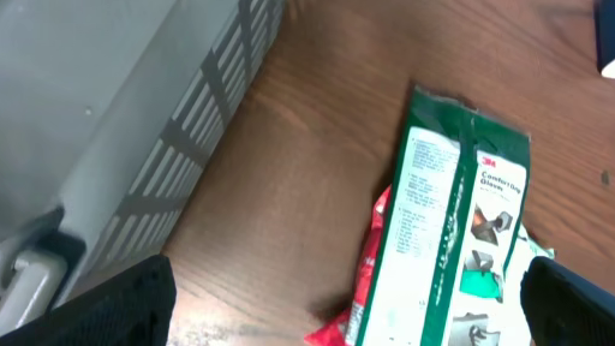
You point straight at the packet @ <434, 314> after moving 0.08 metres right and 0.20 metres down.
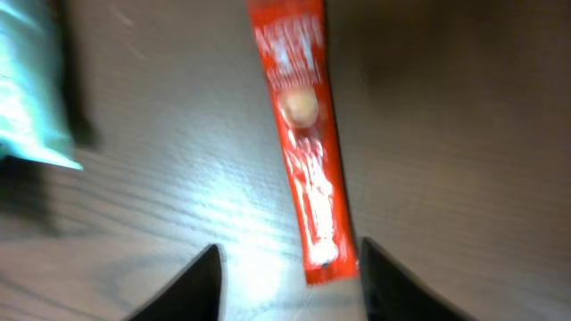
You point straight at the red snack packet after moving 0.00 metres right and 0.07 metres up.
